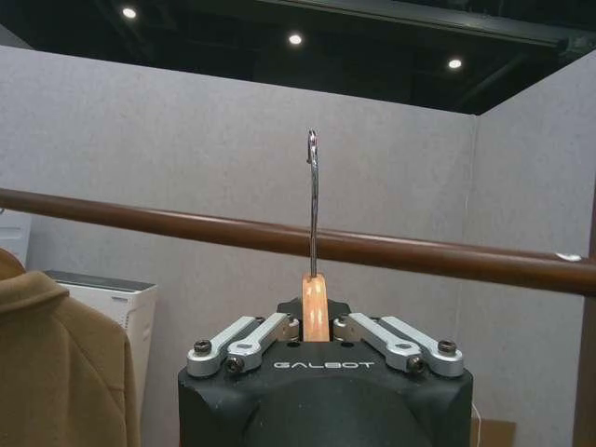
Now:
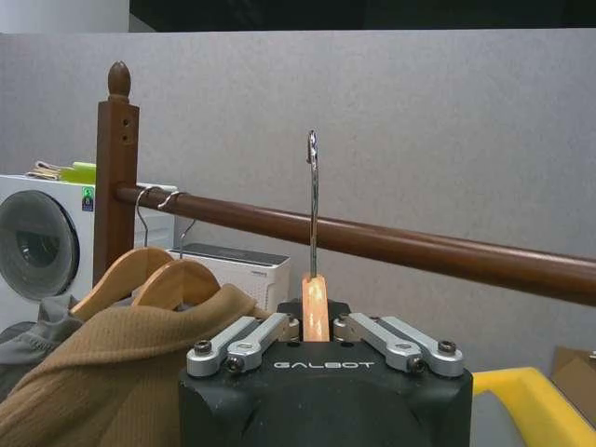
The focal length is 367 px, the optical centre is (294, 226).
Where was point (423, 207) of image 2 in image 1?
hidden
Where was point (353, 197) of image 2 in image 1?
hidden
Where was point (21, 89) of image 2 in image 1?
out of view
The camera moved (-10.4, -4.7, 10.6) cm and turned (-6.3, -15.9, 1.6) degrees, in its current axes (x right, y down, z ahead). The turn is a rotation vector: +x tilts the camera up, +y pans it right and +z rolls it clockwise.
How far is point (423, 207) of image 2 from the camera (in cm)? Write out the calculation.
Match in image 1: hidden, so can't triangulate
Estimated depth ~ 137.8 cm
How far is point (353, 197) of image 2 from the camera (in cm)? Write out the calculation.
Match in image 1: hidden, so can't triangulate
Estimated depth ~ 144.1 cm
